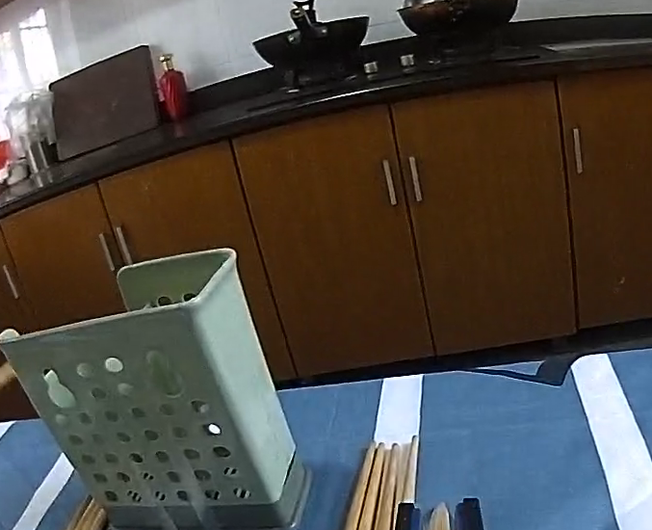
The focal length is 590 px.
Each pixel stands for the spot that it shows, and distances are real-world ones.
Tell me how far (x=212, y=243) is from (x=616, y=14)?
1.376m

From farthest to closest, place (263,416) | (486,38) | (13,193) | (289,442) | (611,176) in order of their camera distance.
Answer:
(13,193) > (486,38) > (611,176) > (289,442) > (263,416)

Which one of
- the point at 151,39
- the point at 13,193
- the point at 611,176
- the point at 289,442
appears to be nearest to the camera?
the point at 289,442

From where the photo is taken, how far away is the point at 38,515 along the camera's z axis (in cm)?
36.0

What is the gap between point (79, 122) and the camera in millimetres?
1920

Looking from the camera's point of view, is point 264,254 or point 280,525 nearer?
point 280,525

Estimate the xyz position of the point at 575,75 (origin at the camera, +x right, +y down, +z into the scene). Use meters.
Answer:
(0.530, -0.442, 1.201)

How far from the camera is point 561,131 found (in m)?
1.250

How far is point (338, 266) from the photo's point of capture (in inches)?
57.26

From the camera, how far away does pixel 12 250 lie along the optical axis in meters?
1.556

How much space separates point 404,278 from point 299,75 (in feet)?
2.043

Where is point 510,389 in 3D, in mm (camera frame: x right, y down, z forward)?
(118, 79, 362)

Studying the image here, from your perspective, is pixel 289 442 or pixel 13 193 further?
pixel 13 193

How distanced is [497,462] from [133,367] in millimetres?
197

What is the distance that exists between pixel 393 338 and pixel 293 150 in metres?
0.538

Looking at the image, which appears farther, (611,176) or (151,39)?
(151,39)

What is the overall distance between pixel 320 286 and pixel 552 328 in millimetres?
599

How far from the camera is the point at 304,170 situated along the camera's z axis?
54.20 inches

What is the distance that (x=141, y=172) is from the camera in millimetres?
1428

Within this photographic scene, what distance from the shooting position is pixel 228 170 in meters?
1.399

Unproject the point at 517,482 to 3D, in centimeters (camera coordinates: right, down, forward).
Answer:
(9.8, 11.2, 28.3)

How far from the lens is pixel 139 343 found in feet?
0.833

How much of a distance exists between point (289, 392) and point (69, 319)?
1.390 m
